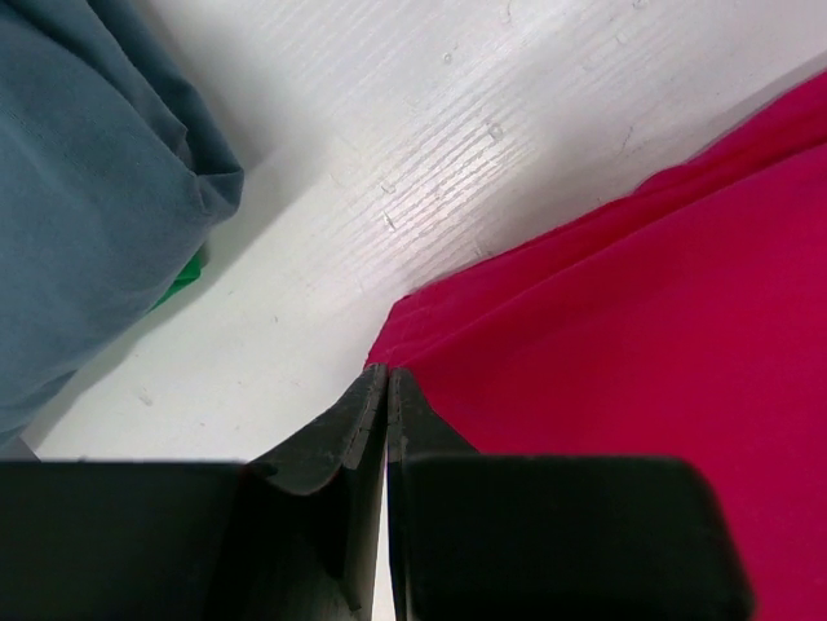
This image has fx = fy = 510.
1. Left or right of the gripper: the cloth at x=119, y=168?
Left.
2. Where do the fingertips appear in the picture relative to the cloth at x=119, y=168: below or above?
Below.
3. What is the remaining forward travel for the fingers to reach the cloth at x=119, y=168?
Roughly 34 mm.
